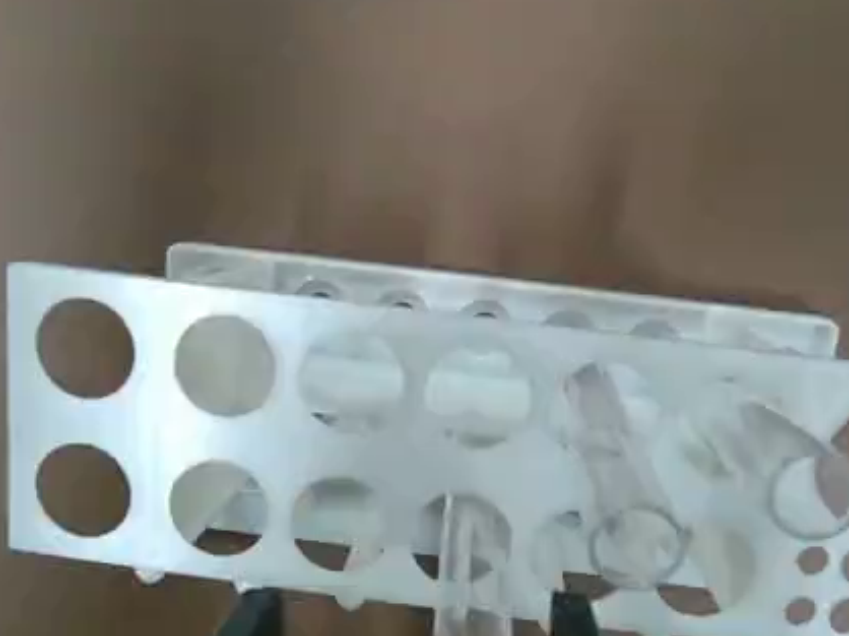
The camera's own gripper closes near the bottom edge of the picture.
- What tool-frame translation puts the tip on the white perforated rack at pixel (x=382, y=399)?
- Travel 0.9 cm to the left, 4.2 cm up and 2.4 cm forward.
